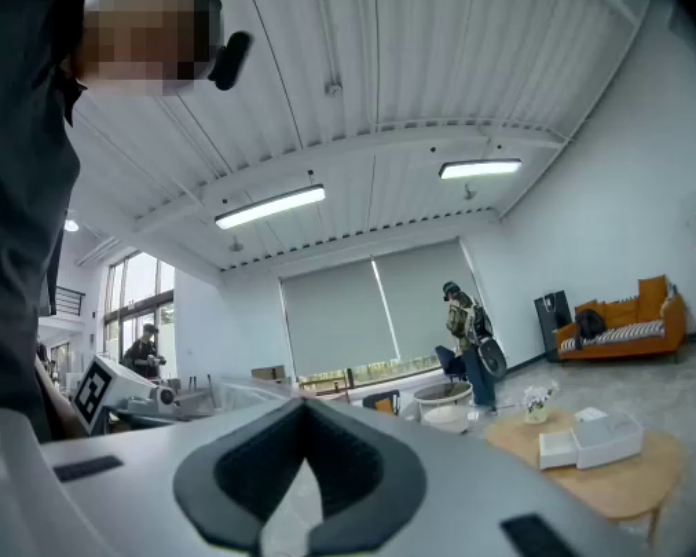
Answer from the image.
### If I'm looking through this camera, how far away is the spot at pixel (134, 217)? Use m. Roughly is fine.
1.8 meters

### What's farther from the viewpoint: the spot at pixel (120, 253) or the spot at pixel (274, 135)?
The spot at pixel (120, 253)

### Next: the spot at pixel (277, 131) or the spot at pixel (476, 209), which is closer to the camera?
The spot at pixel (277, 131)

### In this picture, how far from the camera is the spot at pixel (378, 264)? Use m. Roughly is fine.
4.1 meters

### Estimate the true distance between the spot at pixel (120, 253) and the spot at pixel (476, 209). Use m. Roughly is fine.
9.6 meters

